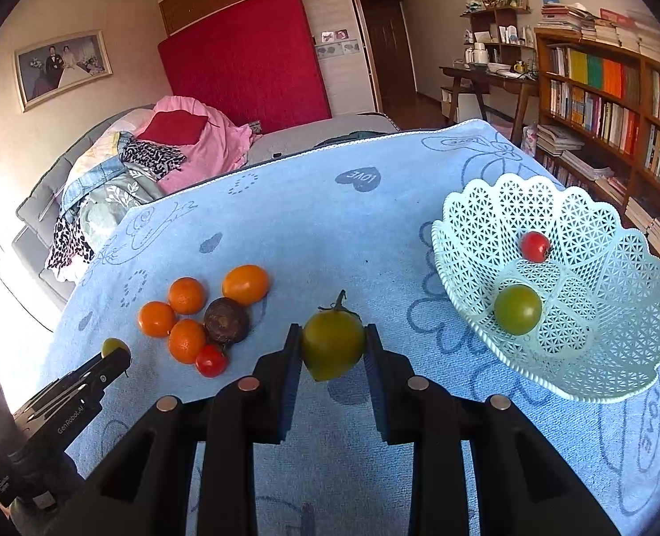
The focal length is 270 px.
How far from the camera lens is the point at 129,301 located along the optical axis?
0.281 metres

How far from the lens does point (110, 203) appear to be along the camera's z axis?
773 mm

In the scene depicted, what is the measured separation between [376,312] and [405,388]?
0.447 ft

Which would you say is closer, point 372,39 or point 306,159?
point 306,159

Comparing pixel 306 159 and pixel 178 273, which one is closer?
pixel 178 273

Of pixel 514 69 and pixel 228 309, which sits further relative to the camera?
pixel 514 69

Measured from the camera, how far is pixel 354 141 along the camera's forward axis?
475 millimetres

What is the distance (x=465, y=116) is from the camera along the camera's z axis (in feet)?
7.161

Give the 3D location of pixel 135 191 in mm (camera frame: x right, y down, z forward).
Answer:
(-771, -300, 849)

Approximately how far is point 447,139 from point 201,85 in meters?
3.201

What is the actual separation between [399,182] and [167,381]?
34.0 cm

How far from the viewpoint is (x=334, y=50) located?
243.6cm

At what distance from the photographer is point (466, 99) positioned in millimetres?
2068

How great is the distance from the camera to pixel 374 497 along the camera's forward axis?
11.6 centimetres

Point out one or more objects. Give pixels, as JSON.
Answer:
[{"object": "white lattice basket", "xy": [600, 329]}]

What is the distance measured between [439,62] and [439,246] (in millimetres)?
4180

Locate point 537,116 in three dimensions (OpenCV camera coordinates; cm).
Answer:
(141.6, -102.8, 123.0)

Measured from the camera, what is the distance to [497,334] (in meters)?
0.146
